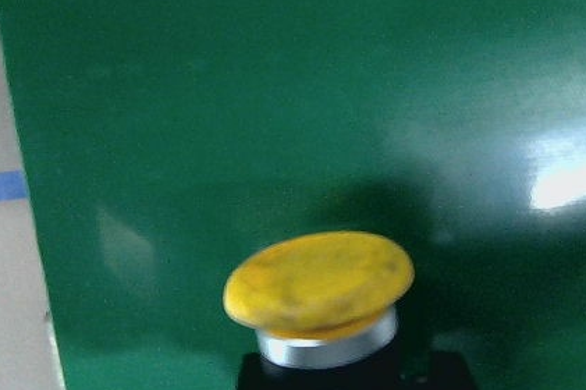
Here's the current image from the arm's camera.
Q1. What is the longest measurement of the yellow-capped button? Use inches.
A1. 1.5in.

